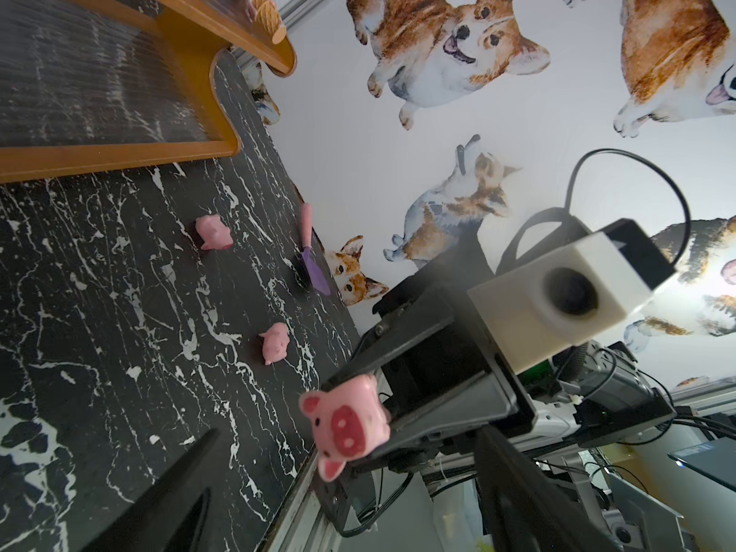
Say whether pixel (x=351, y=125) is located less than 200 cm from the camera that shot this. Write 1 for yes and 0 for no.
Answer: 1
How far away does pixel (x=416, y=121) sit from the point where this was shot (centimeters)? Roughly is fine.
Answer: About 69 cm.
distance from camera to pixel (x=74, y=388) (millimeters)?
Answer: About 200 mm.
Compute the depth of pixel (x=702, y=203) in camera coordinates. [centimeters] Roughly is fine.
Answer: About 61 cm.
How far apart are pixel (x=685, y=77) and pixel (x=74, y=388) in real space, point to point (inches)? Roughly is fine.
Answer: About 38 in.
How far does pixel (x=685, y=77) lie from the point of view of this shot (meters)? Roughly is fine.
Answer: About 0.59 m.
